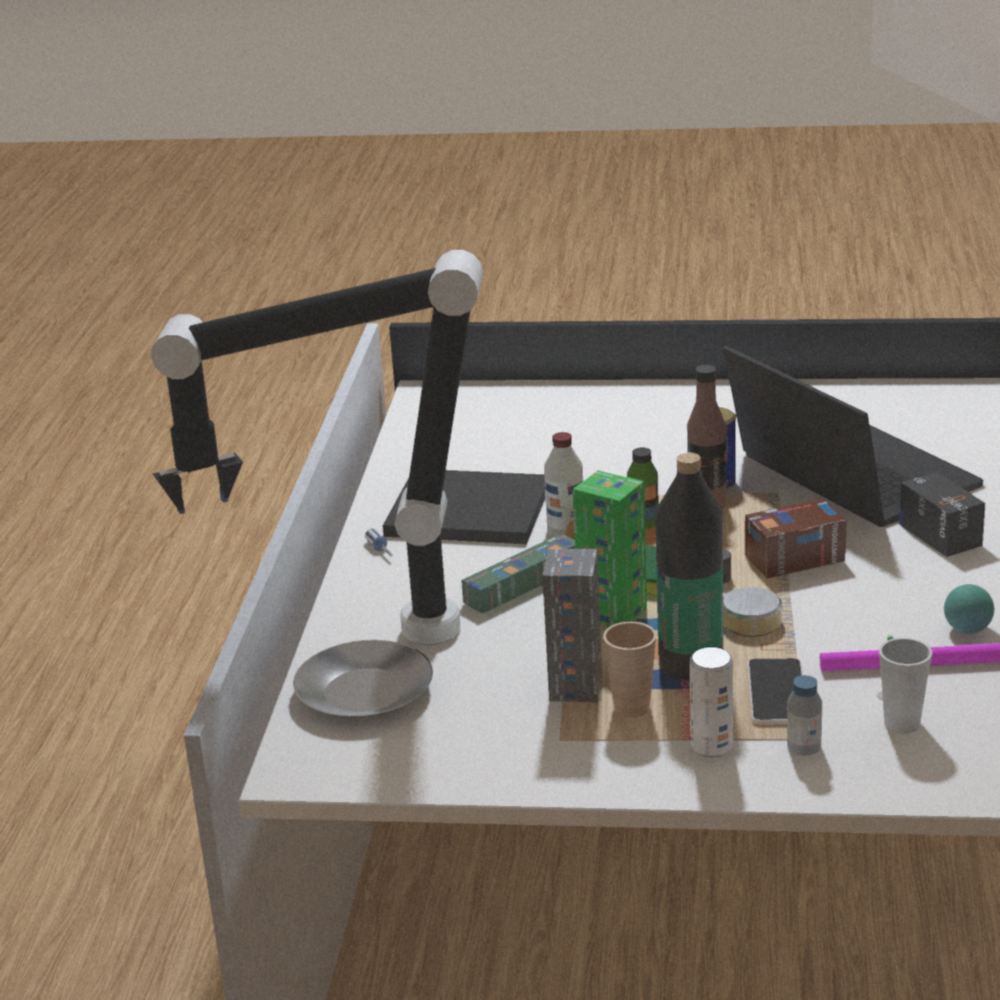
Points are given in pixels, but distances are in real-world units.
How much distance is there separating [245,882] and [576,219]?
13.056 feet

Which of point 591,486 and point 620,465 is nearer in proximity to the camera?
point 591,486

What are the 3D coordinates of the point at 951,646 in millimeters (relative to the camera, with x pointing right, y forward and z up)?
(604, 2622, -196)

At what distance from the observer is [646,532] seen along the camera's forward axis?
2998 millimetres

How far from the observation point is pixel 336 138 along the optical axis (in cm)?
721.5

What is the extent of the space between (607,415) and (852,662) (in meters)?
0.893

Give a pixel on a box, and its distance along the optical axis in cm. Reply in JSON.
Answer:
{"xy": [942, 514], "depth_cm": 286.5}

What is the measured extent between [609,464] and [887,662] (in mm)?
864

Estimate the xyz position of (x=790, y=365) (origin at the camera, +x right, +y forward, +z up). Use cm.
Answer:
(51.3, 346.0, 23.7)

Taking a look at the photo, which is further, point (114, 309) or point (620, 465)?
point (114, 309)

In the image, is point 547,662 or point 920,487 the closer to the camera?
point 547,662

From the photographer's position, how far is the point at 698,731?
2.454 m

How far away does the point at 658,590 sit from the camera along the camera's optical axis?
2601mm

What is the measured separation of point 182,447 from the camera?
2.649m

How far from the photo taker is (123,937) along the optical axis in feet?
10.750

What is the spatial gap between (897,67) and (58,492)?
4.132 meters

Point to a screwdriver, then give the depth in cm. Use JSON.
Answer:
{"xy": [377, 540], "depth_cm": 298.4}

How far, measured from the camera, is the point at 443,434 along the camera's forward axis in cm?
261.2

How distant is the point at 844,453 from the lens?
2.953 m
